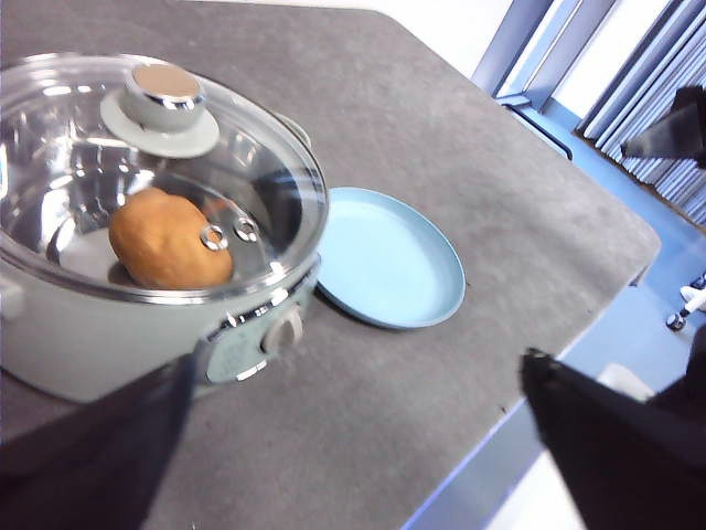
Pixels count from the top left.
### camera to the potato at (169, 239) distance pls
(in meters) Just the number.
0.34

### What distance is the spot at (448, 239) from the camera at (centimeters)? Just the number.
65

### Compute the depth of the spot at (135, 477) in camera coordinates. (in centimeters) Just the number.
10

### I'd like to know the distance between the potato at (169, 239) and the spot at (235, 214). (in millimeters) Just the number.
117

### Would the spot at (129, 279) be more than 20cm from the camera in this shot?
Yes.

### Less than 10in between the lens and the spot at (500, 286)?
No.

